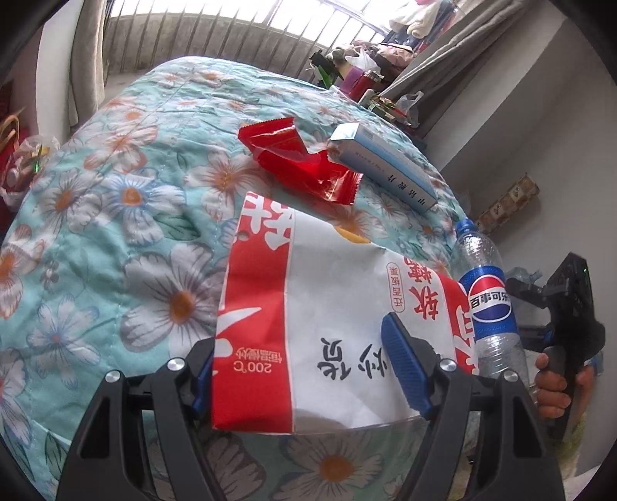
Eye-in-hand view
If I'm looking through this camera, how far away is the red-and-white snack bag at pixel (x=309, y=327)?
10.1 cm.
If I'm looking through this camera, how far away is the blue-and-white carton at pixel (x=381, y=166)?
26.0 cm.
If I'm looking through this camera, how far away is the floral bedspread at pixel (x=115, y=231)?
10.7 cm.
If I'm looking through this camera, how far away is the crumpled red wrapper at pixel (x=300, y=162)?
18.8 cm.
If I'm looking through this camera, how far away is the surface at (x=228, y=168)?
17.6 cm.
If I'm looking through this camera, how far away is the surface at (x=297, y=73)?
172.6 cm.
